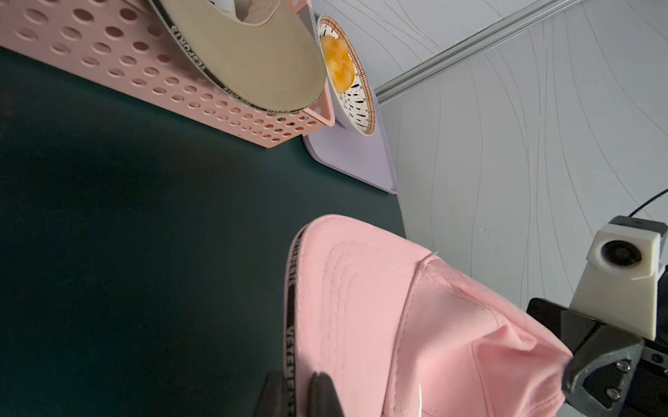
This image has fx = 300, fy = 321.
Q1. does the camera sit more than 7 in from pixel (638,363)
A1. yes

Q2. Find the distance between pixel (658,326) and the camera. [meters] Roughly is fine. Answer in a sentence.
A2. Pixel (658,326) sits 0.25 m from the camera.

